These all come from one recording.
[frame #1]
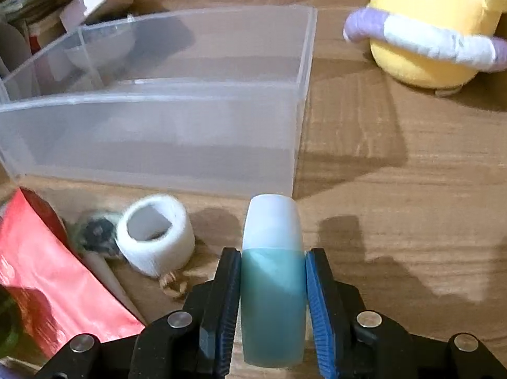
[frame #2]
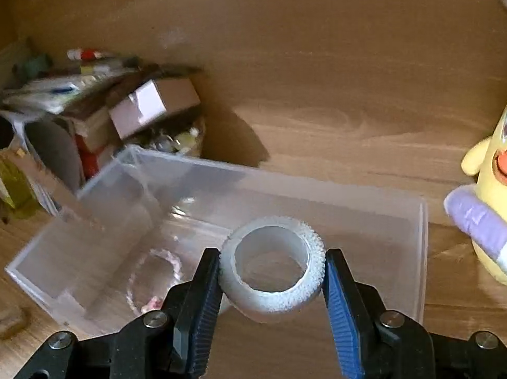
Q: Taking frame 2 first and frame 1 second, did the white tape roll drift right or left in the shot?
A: Left
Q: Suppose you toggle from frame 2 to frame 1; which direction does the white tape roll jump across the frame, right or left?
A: Left
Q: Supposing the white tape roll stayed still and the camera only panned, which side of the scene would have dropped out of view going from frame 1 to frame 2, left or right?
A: Right
